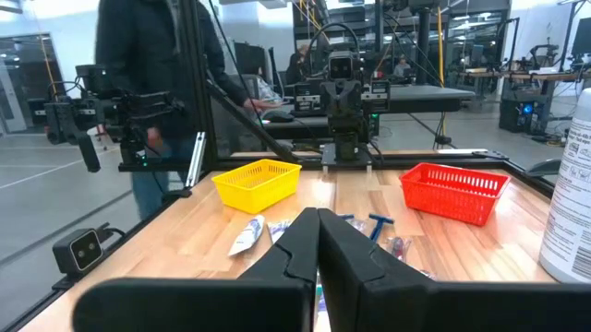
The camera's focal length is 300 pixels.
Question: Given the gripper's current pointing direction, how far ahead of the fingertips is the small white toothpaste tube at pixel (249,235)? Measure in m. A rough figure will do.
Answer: The axial distance from the jaws to the small white toothpaste tube at pixel (249,235) is 0.28 m.

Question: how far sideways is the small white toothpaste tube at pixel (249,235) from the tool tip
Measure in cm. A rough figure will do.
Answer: The lateral move that lines the hand up with the small white toothpaste tube at pixel (249,235) is 8 cm to the left.

